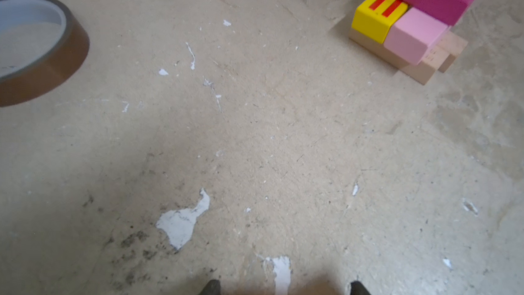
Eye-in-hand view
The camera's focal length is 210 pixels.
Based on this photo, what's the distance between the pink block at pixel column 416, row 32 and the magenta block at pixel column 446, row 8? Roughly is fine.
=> approximately 26 mm
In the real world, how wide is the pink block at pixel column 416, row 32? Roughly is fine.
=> approximately 30 mm
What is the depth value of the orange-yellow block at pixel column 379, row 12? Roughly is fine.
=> approximately 150 mm
